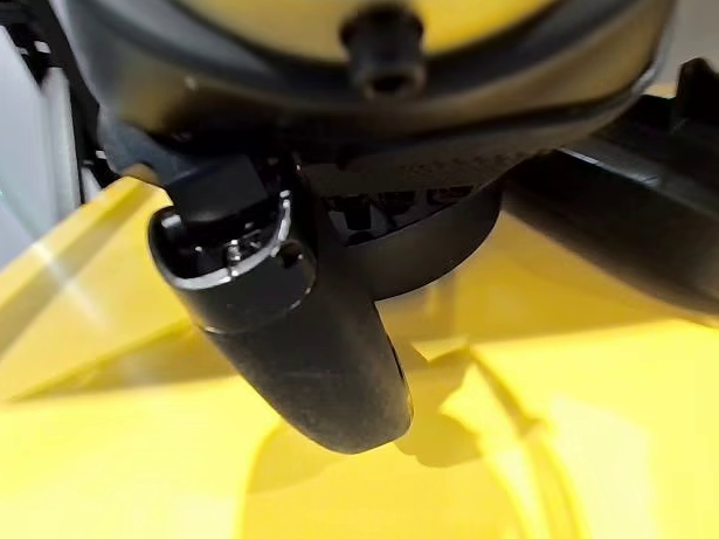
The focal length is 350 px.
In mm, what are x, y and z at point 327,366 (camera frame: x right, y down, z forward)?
(-6, 18, 63)

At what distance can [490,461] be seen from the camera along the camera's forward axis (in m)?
0.11

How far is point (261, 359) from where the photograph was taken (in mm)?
59

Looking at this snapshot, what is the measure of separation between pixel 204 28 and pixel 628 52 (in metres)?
0.06

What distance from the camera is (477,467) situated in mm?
106

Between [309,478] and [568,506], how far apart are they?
0.08 meters

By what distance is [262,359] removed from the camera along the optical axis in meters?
0.06

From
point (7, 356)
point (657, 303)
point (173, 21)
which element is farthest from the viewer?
point (7, 356)

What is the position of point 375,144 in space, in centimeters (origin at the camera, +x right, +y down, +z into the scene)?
(0.3, -2.1, 5.8)

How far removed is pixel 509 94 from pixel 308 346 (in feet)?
0.17

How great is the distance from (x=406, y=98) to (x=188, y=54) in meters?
0.03

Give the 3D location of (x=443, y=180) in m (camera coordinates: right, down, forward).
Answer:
(0.017, -0.018, 0.074)

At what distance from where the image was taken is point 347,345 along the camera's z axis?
0.06 m

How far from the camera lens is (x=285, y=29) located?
0.04m

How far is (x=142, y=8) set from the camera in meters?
0.04

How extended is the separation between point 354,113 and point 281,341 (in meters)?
0.04

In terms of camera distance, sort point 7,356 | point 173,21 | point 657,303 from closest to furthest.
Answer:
1. point 173,21
2. point 657,303
3. point 7,356

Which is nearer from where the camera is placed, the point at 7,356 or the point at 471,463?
the point at 471,463

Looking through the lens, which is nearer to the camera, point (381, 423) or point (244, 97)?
point (244, 97)

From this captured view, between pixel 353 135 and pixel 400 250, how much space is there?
0.256 feet

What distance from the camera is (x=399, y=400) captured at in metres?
0.08

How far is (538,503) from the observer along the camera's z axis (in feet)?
0.34

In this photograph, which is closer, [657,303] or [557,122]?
[557,122]
